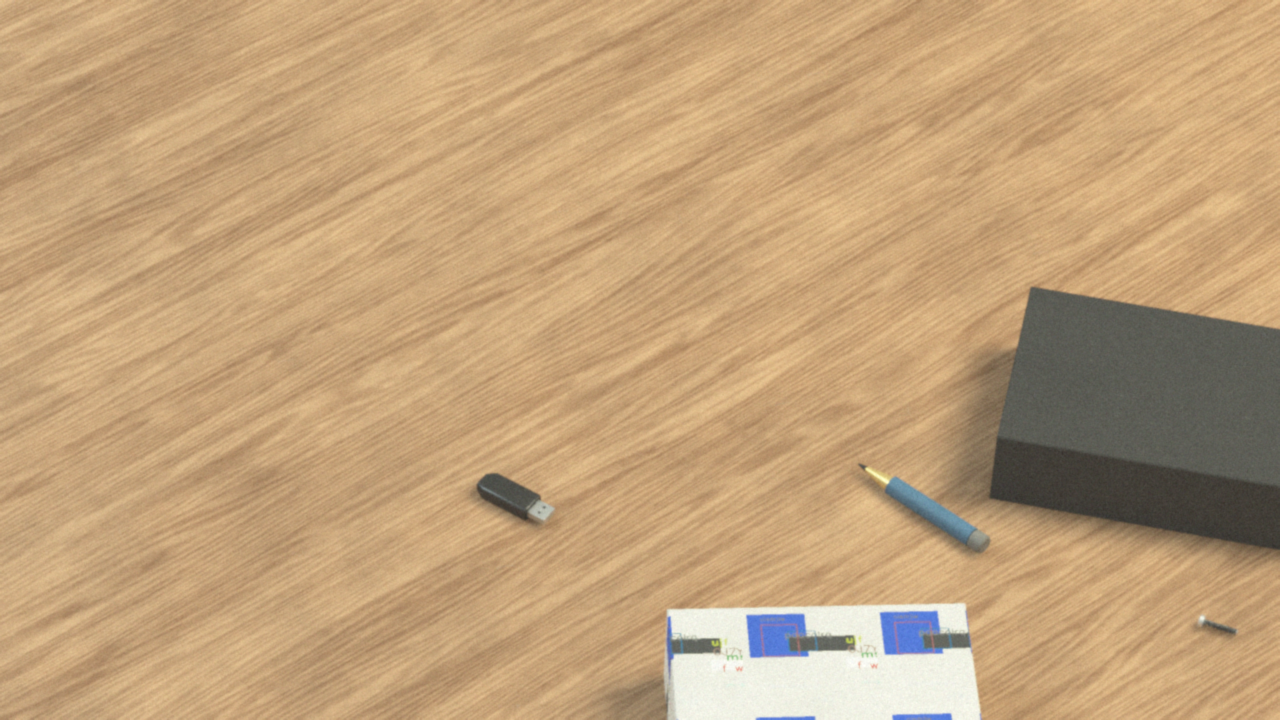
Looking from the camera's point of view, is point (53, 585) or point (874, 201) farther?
point (874, 201)

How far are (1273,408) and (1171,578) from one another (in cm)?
12.2

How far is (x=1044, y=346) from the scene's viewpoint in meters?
2.65

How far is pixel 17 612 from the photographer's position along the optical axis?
8.377ft

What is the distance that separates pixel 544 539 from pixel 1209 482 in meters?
0.39

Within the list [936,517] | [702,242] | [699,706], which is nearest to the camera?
[699,706]

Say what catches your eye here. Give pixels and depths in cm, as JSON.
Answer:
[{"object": "marker", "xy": [930, 510], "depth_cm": 261.7}]

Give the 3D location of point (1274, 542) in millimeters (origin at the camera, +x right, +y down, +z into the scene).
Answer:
(377, 109, 2612)

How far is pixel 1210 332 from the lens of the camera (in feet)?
8.75

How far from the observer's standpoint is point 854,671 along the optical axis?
2463 mm

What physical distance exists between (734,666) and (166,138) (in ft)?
2.01

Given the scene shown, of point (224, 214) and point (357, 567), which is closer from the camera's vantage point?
point (357, 567)

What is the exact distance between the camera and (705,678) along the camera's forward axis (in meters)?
2.46

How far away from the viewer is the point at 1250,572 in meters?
2.60

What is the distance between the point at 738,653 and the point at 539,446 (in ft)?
0.82

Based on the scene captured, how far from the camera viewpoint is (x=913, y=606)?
2.50m

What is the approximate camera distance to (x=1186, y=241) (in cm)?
280.3

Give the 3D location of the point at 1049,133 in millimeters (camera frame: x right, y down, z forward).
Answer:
(268, -148, 2872)
